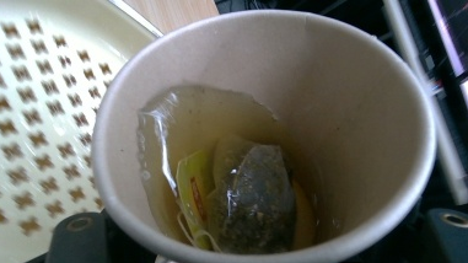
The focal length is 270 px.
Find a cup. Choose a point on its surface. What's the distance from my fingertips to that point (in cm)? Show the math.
Where the fingertips would meet: pixel (247, 162), depth: about 11.2 cm
Cup: pixel (337, 86), depth: about 9.2 cm
Forward = object depth - fingertip depth = 9.2 - 11.2 = -2.0 cm
Right of the fingertips: about 2.9 cm
Down from the fingertips: about -2.8 cm
Distance = sqrt(forward^2 + right^2 + down^2) = sqrt((-2.0)^2 + 2.9^2 + (-2.8)^2) = 4.5 cm
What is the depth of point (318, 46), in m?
0.09
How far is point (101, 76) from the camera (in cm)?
15.6
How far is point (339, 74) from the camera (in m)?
0.09
